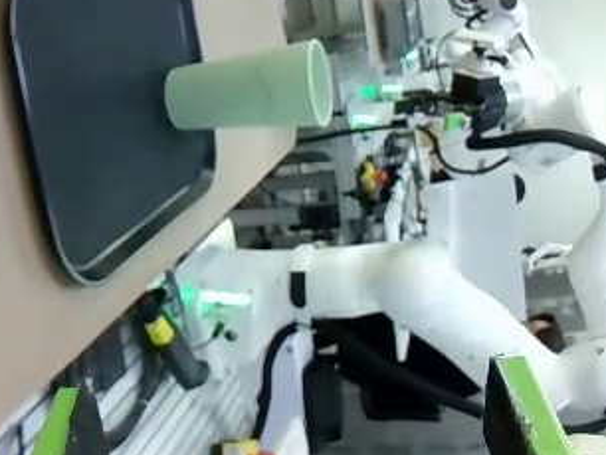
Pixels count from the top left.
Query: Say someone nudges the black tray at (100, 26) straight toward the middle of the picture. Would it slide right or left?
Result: right
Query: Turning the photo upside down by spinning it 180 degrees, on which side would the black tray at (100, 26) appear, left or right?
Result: right
